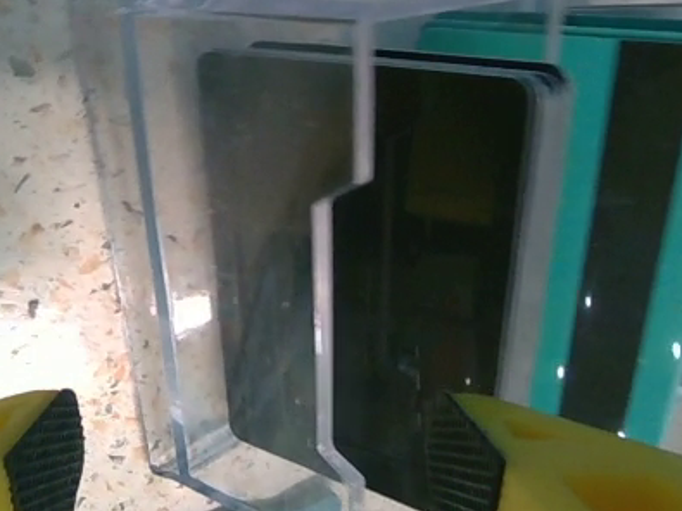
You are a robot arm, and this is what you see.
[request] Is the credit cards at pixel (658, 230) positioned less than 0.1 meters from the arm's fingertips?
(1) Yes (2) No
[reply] 1
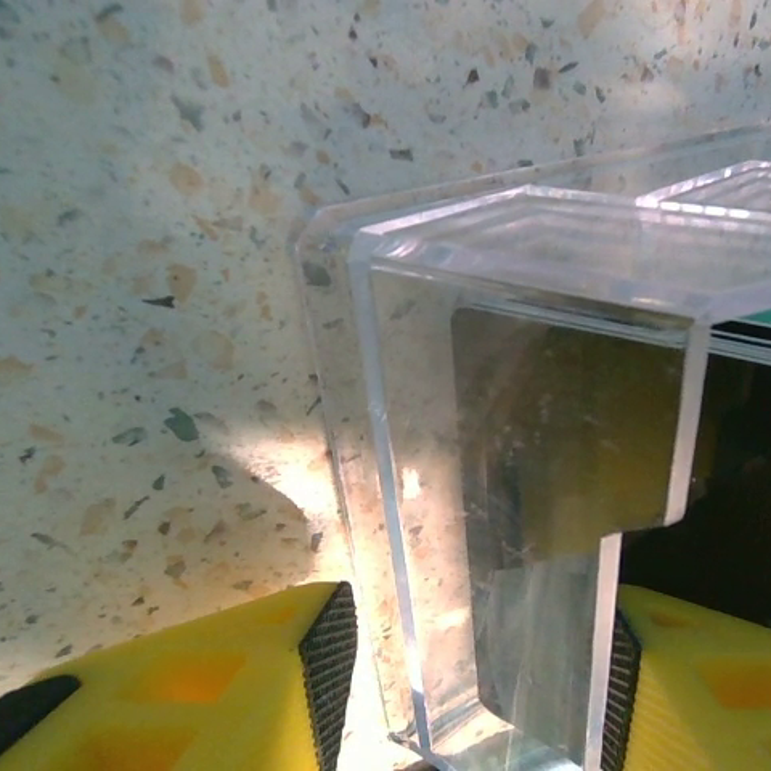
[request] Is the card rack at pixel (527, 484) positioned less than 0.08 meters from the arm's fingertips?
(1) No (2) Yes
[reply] 2
